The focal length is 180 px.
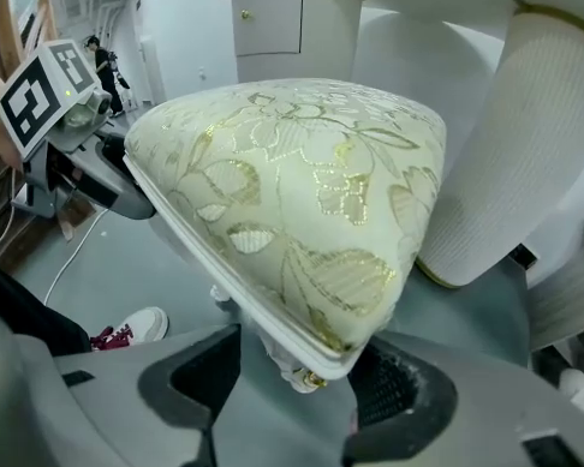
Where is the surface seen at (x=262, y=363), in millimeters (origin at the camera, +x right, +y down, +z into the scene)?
(-68, 293, 356)

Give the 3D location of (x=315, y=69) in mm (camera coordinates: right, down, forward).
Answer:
(61, -447, 392)

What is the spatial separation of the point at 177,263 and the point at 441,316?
84.7cm

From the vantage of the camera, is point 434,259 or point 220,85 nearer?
point 434,259

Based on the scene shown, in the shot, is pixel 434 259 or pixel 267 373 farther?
pixel 434 259

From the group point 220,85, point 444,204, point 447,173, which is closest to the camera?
point 444,204

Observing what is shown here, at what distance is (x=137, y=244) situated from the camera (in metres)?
0.558

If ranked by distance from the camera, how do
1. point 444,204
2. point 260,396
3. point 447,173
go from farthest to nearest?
point 447,173
point 444,204
point 260,396

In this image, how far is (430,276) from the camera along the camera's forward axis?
490mm

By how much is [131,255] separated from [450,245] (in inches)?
40.13

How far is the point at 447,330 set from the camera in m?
0.410

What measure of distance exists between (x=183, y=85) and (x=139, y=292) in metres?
2.155

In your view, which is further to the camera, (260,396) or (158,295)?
(158,295)

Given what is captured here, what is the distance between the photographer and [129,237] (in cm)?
57.8

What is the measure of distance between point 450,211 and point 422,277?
9.55 inches

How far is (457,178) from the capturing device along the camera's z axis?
0.353 m

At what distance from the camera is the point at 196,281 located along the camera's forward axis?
0.483 meters

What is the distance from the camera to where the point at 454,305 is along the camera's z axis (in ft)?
1.483

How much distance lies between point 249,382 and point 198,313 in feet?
0.700

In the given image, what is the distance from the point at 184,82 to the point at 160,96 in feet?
3.176

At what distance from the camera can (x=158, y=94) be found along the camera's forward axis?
190.3 cm

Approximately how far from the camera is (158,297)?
444mm

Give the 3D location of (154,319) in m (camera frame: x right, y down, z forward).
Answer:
(-0.340, 0.211, 0.360)
